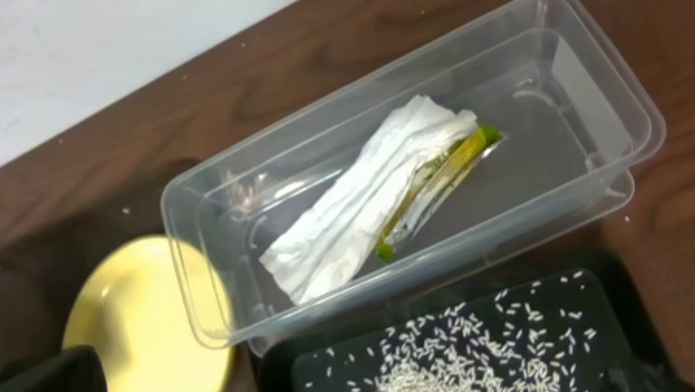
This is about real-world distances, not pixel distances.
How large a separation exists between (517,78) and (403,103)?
9.7 cm

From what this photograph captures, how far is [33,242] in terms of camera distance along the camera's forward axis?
1.731 ft

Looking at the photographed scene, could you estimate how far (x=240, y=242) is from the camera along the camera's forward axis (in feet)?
1.455

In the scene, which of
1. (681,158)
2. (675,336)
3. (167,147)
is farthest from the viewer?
(167,147)

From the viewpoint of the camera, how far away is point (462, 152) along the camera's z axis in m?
0.387

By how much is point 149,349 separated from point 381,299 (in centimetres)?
21.9

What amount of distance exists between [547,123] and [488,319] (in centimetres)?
16.2

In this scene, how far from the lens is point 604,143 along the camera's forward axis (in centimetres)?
35.5

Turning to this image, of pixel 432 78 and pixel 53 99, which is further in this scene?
pixel 53 99

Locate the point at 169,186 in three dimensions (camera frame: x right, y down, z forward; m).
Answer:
(-0.130, -0.007, 0.367)

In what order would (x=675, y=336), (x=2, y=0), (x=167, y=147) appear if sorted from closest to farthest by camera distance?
1. (x=675, y=336)
2. (x=2, y=0)
3. (x=167, y=147)

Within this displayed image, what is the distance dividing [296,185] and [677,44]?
328 mm

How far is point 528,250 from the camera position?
1.244ft

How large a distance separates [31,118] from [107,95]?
82mm

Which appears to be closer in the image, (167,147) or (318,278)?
(318,278)

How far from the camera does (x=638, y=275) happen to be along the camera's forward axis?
356 millimetres

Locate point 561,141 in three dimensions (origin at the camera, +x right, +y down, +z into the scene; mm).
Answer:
(167, -42, 393)

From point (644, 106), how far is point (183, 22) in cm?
41.0

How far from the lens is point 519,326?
1.201 feet

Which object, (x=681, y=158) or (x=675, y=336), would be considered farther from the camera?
(x=681, y=158)

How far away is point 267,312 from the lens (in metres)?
0.422

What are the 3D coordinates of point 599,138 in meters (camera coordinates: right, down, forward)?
(0.180, -0.041, 0.359)

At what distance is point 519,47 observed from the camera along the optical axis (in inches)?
14.49
